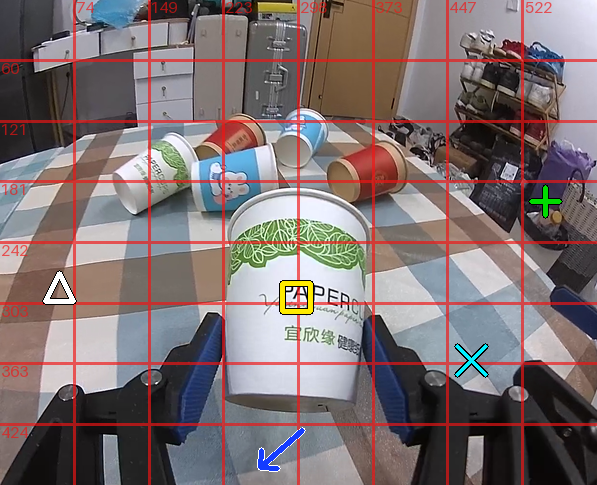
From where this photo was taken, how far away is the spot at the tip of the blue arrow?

The camera is 129 millimetres from the spot at the tip of the blue arrow.

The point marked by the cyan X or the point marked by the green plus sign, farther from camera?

The farther one is the point marked by the green plus sign.

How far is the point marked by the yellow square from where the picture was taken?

The camera is 99 millimetres from the point marked by the yellow square.

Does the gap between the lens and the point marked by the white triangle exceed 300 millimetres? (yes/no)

no

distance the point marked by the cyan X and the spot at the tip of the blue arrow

Roughly 177 millimetres.

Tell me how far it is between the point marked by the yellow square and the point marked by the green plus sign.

My estimate is 1644 millimetres.

